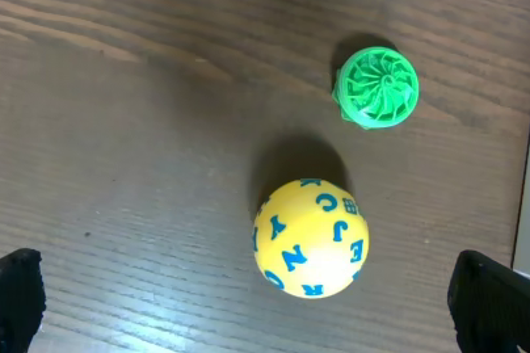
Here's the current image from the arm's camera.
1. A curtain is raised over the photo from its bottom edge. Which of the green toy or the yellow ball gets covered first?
the yellow ball
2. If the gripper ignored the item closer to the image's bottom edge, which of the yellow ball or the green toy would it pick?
the green toy
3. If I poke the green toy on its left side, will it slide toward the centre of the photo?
no
